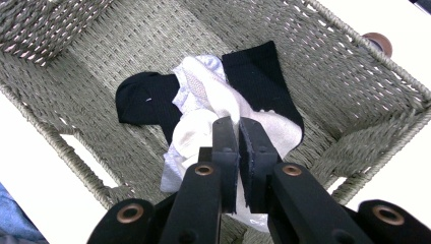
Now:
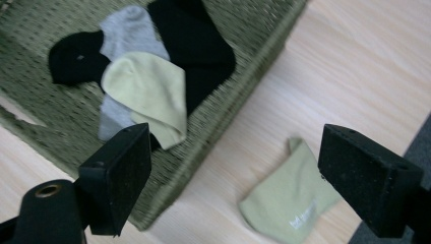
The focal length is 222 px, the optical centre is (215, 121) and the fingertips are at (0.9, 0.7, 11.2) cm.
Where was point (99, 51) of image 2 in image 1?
[170, 98]
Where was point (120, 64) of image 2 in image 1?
[194, 124]
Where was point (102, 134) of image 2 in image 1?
[163, 186]
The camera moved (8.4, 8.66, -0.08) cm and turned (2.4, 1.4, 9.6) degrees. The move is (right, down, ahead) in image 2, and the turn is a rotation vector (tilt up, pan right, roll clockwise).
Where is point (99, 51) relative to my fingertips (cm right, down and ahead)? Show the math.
Match in image 1: (170, 98)
Lens distortion: small
Without the rotation = (170, 98) rotated by (-2.4, -1.4, -9.6) degrees = (162, 116)
Parallax in y = 116 - 51 = 65 px
Pixels from centre = 116 - 121 = -5 px
Depth = (focal length * move down - pixels from centre * move ahead) / parallax = (222 * 8.66 - (-5) * (-0.08)) / 65 = (1922.52 - 0.4) / 65 = 1922.12 / 65 = 29.6 cm
Right of the camera ≈ -15.7 cm
Down from the camera ≈ -9.5 cm
Offset = (right, down, depth) - fingertips = (-15.7, -9.5, 29.6) - (0.9, 0.7, 11.2) = (-16.6, -10.2, 18.4) cm
Between the fingers? no
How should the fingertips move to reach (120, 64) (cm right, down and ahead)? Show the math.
Match in image 1: (194, 124)
Lens distortion: small
Without the rotation = (194, 124) rotated by (-2.4, -1.4, -9.6) degrees = (190, 137)
Parallax in y = 137 - 64 = 73 px
Pixels from centre = 137 - 121 = 16 px
Depth = (focal length * move down - pixels from centre * move ahead) / parallax = (222 * 8.66 - 16 * (-0.08)) / 73 = (1922.52 - (-1.28)) / 73 = 1923.8 / 73 = 26.4 cm
Right of the camera = (x - centre x) * depth / focal length = (120 - 215) * 26.4 / 222 = -11.3 cm
Down from the camera = (y - centre y) * depth / focal length = (64 - 121) * 26.4 / 222 = -6.8 cm
Offset = (right, down, depth) - fingertips = (-11.3, -6.8, 26.4) - (0.9, 0.7, 11.2) = (-12.2, -7.5, 15.2) cm
Between the fingers? no
